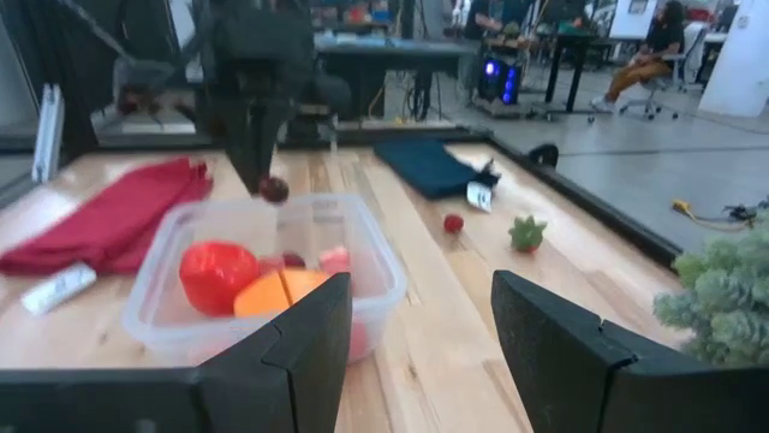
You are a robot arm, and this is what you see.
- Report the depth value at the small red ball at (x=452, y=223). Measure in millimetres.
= 458
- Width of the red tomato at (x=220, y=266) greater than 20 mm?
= Yes.
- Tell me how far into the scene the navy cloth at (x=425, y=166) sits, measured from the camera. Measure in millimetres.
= 610
